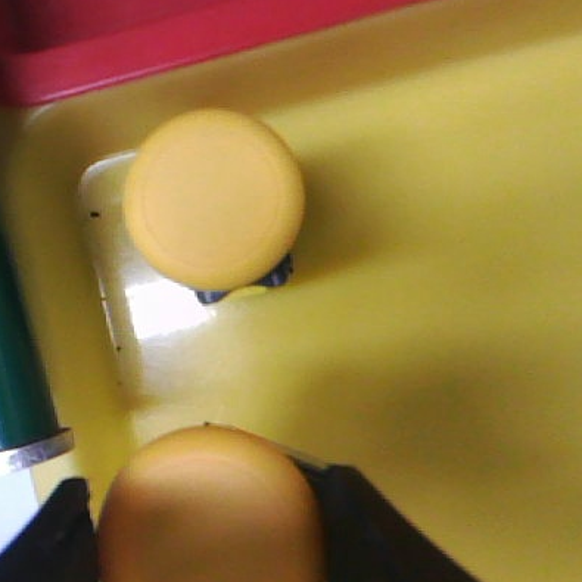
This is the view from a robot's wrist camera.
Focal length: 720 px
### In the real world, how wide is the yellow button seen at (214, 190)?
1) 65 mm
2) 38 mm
2

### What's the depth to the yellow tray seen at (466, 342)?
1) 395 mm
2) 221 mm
2

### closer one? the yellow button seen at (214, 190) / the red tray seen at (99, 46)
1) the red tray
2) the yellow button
2

